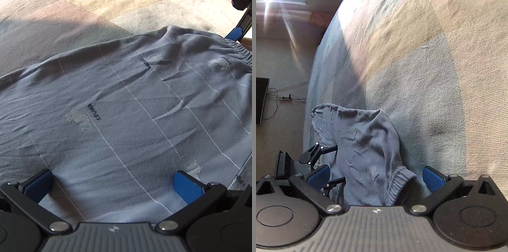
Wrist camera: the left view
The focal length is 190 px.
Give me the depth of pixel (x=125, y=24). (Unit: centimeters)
Its depth is about 24.3 cm.

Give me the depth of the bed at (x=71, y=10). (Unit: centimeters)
Its depth is about 25.5 cm.

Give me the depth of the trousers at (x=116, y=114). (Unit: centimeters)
Its depth is about 16.8 cm.

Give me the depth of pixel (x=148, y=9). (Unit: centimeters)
Its depth is about 28.1 cm.

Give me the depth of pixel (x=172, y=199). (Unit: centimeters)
Its depth is about 13.7 cm.

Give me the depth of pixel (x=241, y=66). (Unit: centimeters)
Its depth is about 21.2 cm.

